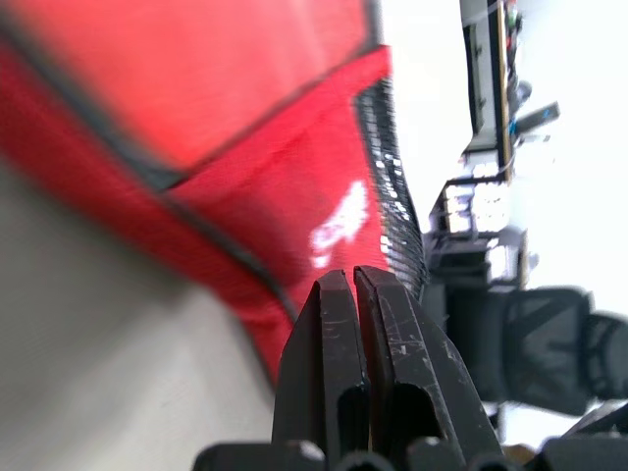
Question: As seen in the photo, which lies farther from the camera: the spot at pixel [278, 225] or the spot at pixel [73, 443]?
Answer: spot at pixel [278, 225]

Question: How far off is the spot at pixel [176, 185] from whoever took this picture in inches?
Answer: 3.6

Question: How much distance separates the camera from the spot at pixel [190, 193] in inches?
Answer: 3.5

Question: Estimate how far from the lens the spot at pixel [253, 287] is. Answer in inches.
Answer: 4.2

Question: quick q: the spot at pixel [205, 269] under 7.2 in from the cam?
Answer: yes

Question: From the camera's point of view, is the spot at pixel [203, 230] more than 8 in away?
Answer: no

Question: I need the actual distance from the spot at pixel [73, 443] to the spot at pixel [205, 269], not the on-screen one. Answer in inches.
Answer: 1.9

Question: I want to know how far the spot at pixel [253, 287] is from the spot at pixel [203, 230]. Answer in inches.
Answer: 0.9

